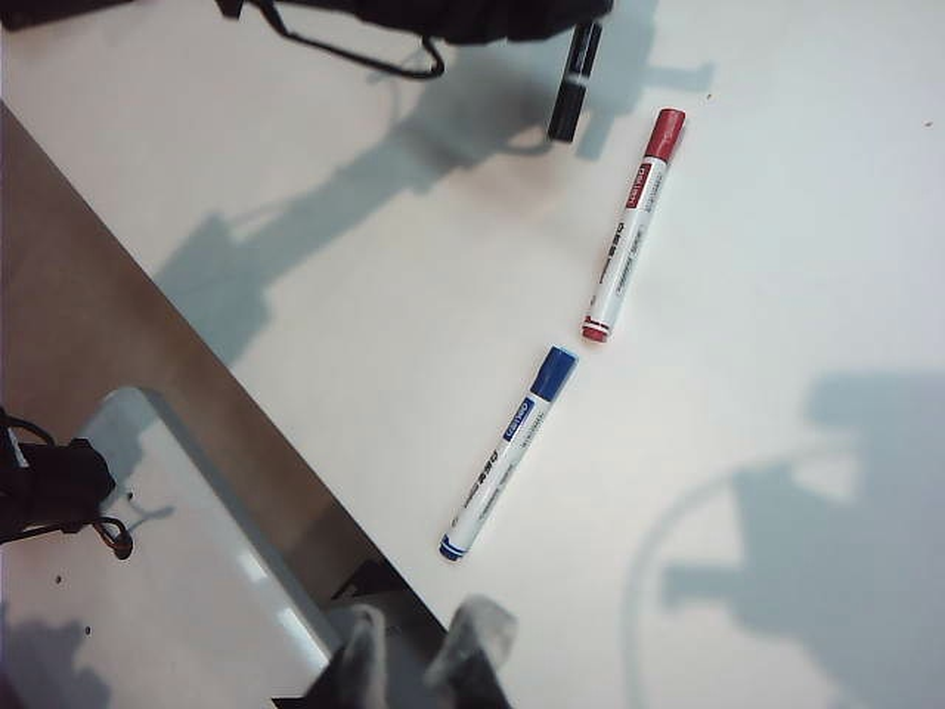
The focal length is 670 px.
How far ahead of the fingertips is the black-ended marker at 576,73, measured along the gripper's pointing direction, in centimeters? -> Roughly 33.9 cm ahead of the tips.
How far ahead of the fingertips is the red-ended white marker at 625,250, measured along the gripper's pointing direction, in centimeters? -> Roughly 31.1 cm ahead of the tips.
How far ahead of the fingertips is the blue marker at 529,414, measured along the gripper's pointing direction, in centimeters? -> Roughly 26.2 cm ahead of the tips.
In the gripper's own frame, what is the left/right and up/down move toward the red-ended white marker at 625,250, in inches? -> The gripper should go 3.5 in right and 2.9 in down.
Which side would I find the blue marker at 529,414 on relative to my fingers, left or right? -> Confirmed: right.
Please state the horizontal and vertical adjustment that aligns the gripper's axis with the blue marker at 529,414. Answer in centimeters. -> The sideways and vertical offset from the gripper's axis to the blue marker at 529,414 is 3.2 cm right and 16.0 cm down.
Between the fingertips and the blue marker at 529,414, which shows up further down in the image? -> The fingertips are further down in the image.
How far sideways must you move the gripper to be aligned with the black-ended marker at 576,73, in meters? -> My estimate is 0.055 m right.
